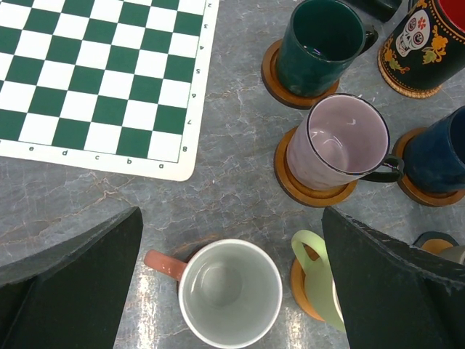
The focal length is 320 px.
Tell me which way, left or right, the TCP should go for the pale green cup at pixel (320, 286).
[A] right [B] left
A
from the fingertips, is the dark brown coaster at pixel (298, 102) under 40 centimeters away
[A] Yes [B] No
A
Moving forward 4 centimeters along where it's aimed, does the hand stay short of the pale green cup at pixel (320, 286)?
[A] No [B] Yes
A
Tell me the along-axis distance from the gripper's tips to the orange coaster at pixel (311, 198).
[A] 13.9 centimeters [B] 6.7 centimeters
A
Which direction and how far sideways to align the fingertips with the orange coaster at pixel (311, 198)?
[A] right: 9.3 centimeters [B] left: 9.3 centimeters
A
